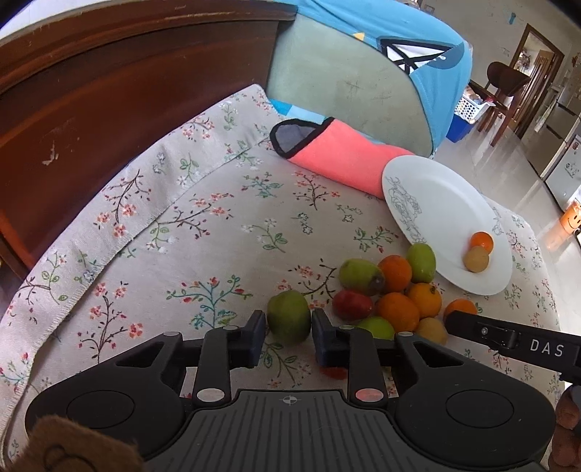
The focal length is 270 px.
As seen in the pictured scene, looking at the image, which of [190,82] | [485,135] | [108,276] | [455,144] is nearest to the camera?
[108,276]

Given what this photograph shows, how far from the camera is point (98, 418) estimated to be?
4.3 centimetres

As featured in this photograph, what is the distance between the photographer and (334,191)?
0.279 metres

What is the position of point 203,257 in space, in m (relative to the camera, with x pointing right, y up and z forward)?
(-0.066, -0.005, 0.198)

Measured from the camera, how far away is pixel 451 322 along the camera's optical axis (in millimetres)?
174

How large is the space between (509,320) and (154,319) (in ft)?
1.117

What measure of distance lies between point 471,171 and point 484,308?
143.0 centimetres

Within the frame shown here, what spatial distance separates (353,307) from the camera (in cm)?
17.4

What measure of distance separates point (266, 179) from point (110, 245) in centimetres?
16.3

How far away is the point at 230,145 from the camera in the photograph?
280 millimetres

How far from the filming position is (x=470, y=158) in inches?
54.70

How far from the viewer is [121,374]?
0.200ft

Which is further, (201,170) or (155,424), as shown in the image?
(201,170)

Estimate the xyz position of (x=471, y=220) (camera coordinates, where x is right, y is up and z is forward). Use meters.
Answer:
(0.239, 0.040, 0.300)

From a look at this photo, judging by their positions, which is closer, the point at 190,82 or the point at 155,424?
the point at 155,424

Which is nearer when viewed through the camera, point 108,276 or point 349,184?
point 108,276

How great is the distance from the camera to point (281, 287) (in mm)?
195

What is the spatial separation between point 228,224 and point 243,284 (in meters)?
0.059

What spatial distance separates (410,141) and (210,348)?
1.463 feet

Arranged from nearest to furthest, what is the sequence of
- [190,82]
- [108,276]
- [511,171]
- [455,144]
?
[108,276]
[190,82]
[455,144]
[511,171]

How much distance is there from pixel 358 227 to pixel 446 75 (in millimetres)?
300

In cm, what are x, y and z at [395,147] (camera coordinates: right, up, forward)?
(14.4, 14.3, 33.5)

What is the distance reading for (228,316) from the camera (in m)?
0.174
